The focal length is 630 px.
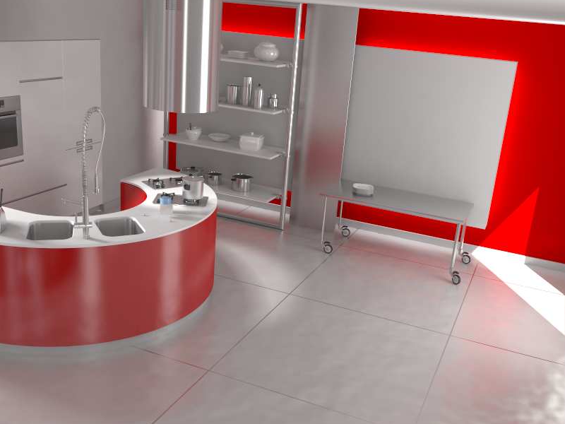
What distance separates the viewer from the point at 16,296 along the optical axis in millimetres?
4404

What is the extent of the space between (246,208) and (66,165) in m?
2.34

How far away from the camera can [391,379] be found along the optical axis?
4627 millimetres

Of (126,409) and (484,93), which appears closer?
(126,409)

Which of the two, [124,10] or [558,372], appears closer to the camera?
[558,372]

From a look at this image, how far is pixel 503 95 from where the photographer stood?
6.45 metres

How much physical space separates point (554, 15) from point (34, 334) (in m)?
3.87

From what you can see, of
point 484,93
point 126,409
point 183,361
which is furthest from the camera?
point 484,93

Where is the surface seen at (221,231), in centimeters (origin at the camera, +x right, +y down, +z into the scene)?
(-71, 23, 734)

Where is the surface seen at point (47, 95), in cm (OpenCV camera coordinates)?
(-242, -120, 652)

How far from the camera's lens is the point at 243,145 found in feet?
24.1

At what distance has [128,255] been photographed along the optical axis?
452 cm

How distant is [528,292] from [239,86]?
386 centimetres

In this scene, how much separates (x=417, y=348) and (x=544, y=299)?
189cm

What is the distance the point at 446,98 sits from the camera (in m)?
6.69

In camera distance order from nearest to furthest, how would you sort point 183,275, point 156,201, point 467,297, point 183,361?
point 183,361
point 183,275
point 156,201
point 467,297

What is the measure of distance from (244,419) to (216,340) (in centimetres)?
102

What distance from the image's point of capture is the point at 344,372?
4.66 m

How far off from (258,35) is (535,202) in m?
3.69

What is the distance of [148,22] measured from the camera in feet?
16.6

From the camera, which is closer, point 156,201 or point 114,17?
point 156,201

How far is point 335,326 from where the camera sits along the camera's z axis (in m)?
5.35

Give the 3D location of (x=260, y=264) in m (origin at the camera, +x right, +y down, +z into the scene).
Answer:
(-0.23, 0.55, 6.49)
